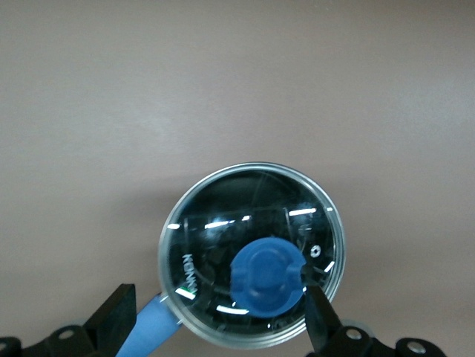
Viewing this photo upside down, on which side of the blue handle at pixel column 148, row 335 does the knob at pixel column 267, row 277 appear: left or right?
Answer:
left
Reading the photo left to right like a line of English text, do you come to the blue handle at pixel column 148, row 335 before or after the photo's centre?
Answer:
before
